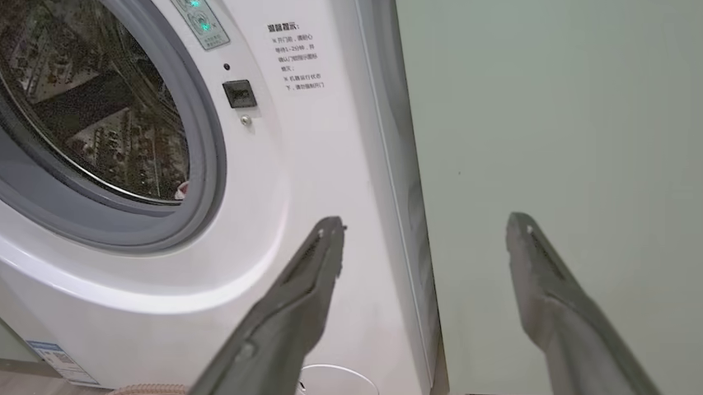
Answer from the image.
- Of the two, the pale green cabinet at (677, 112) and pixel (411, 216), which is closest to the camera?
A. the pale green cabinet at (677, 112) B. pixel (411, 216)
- A. the pale green cabinet at (677, 112)
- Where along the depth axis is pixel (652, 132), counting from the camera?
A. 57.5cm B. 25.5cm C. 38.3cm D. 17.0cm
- B. 25.5cm
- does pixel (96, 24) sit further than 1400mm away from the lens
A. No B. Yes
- A. No
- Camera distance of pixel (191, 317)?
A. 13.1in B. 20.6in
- B. 20.6in
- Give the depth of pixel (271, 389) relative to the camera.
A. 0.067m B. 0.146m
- A. 0.067m
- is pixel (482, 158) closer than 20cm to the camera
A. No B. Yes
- A. No
